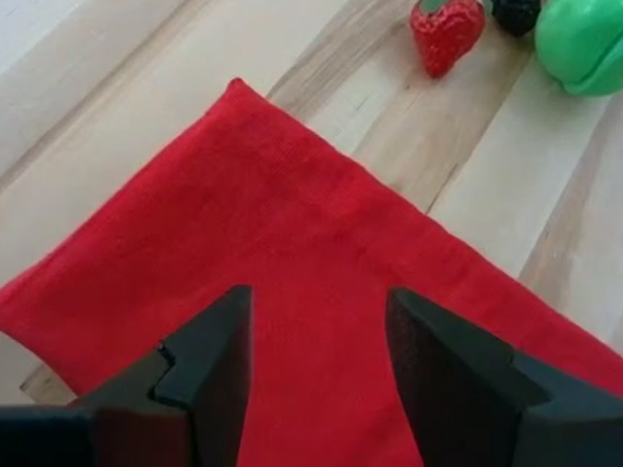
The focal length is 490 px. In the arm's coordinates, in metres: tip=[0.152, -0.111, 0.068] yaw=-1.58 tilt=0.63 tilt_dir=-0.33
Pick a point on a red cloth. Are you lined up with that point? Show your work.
Red cloth: pixel (288, 277)
Where the gripper would land, going straight down: (258, 321)
Error right in the picture: about 0.012 m
Error up in the picture: about 0.017 m
Picture right, in the arm's axes = (cos(yaw), sin(yaw)) = (cos(-1.58), sin(-1.58)) = (-0.009, -1.000)
Picture up, in the arm's axes = (-sin(yaw), cos(yaw)) = (1.000, -0.009)
Move = error right * picture right + error up * picture up = 0.012 * (-0.009, -1.000) + 0.017 * (1.000, -0.009) = (0.017, -0.012) m
Target = tip + move = (0.152, -0.111) + (0.017, -0.012) = (0.169, -0.123) m
Length of the move = sqrt(0.017^2 + (-0.012)^2) = 0.021 m
Lined up (within 0.02 m)? 0.021 >= 0.02, so no
